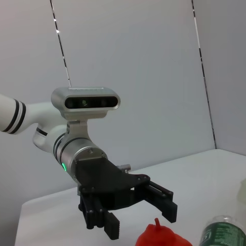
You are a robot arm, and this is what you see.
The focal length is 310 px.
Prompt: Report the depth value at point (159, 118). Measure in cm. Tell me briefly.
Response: The estimated depth of point (159, 118) from the camera is 92.6 centimetres.

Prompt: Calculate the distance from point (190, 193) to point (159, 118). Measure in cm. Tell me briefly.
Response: The segment joining point (190, 193) and point (159, 118) has a length of 31.2 centimetres.

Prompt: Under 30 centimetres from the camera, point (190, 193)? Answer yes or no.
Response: no

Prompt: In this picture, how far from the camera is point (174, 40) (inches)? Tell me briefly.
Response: Point (174, 40) is at a depth of 35.9 inches.

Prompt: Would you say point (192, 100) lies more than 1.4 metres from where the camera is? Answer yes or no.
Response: no

